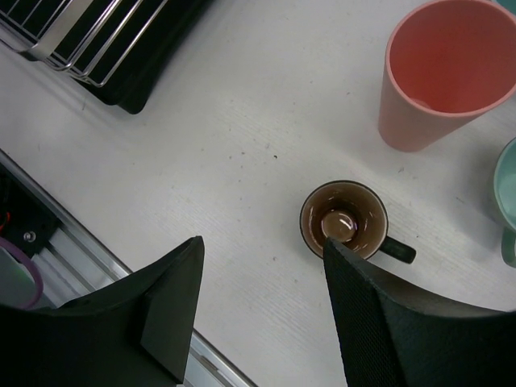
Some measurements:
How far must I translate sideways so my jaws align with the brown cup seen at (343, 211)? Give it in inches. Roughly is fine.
right: 3 in

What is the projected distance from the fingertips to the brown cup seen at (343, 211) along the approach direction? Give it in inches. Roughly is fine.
around 4 in

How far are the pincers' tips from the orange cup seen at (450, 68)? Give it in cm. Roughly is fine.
around 22 cm

